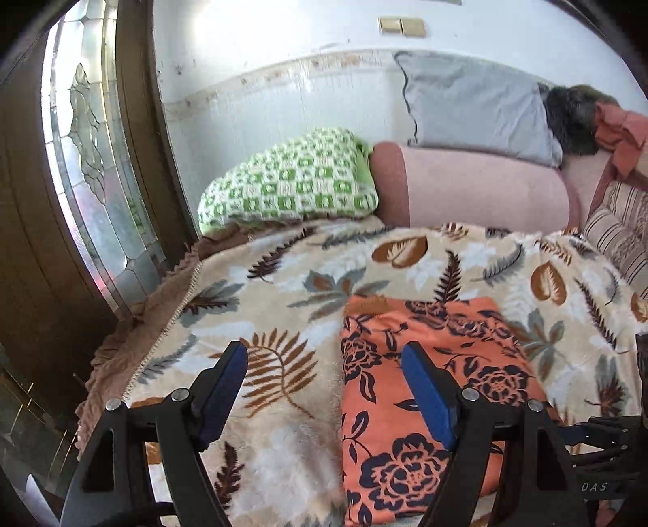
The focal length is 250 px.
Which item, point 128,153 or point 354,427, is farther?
point 128,153

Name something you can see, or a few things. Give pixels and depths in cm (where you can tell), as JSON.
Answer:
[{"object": "leaf-print blanket", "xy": [292, 284], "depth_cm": 46.5}, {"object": "pink bolster", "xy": [478, 191], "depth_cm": 58.2}, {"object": "green-and-white checked pillow", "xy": [292, 183], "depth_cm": 60.0}, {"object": "grey pillow", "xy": [474, 106], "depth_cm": 55.2}, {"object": "striped cushion", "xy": [620, 231]}]

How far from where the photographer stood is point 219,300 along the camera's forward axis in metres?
0.46

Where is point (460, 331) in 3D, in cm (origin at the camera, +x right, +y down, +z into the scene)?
(18.1, 6.9, 28.6)

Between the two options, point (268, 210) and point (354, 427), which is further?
point (268, 210)

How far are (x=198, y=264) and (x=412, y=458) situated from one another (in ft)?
1.74

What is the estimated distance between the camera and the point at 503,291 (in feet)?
1.27

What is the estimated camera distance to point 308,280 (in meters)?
0.47

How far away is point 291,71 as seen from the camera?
694 millimetres

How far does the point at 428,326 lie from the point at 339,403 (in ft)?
0.48

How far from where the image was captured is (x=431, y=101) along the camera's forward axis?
59.0cm

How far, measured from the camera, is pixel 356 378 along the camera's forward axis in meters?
0.24

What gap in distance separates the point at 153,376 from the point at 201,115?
3.479ft

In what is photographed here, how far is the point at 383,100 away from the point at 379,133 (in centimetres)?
13.3

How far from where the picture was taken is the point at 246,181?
62.6 cm

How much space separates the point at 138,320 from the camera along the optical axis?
16.00 inches

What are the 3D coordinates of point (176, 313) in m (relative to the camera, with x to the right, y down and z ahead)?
(-0.291, 0.069, 0.431)

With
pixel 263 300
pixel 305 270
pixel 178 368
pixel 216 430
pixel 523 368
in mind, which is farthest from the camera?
pixel 305 270
